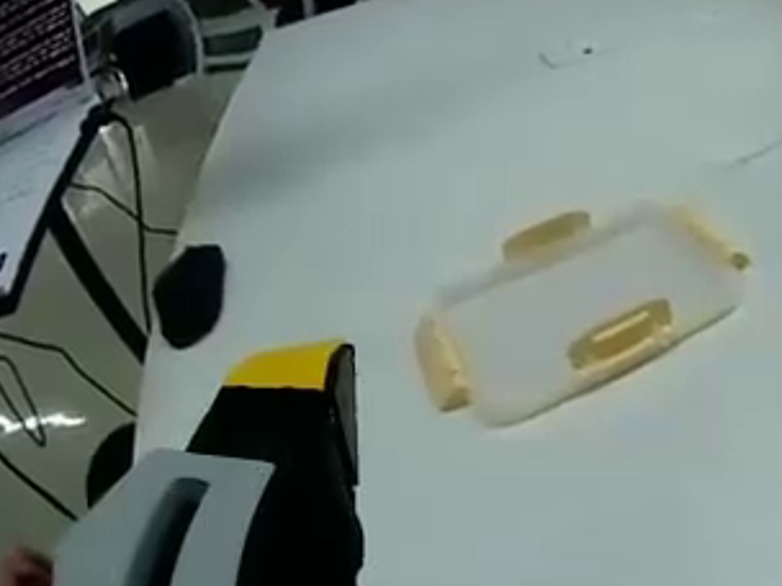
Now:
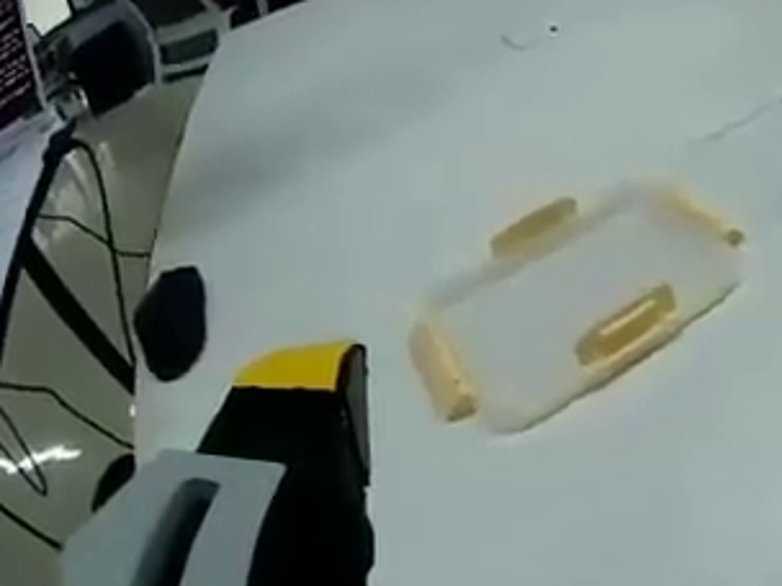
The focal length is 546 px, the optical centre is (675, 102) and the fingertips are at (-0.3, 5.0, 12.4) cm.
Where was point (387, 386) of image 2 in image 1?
[386, 378]
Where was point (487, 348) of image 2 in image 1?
[487, 347]
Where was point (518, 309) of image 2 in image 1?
[522, 312]
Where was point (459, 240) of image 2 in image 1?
[471, 244]
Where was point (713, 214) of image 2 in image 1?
[721, 237]
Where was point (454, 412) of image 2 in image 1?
[448, 403]
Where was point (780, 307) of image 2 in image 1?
[778, 330]
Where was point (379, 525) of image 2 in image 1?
[367, 523]
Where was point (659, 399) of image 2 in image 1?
[647, 408]
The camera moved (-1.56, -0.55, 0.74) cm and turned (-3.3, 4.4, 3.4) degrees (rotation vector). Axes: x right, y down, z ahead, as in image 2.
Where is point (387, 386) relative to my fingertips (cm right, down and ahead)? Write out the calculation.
In image 1: (386, 378)
Lens distortion: too large to triangulate
Estimated depth ≈ 23.9 cm
Right of the camera ≈ -15.8 cm
Down from the camera ≈ 15.6 cm
From the fingertips = (right, down, depth) − fingertips = (-15.8, 15.6, 23.9) − (-0.3, 5.0, 12.4) = (-15.5, 10.6, 11.5) cm
Between the fingers? no
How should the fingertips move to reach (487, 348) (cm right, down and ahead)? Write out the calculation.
In image 1: (487, 347)
Lens distortion: too large to triangulate
Estimated depth ≈ 26.5 cm
Right of the camera ≈ -10.3 cm
Down from the camera ≈ 13.5 cm
From the fingertips = (right, down, depth) − fingertips = (-10.3, 13.5, 26.5) − (-0.3, 5.0, 12.4) = (-10.0, 8.5, 14.1) cm
Between the fingers? no
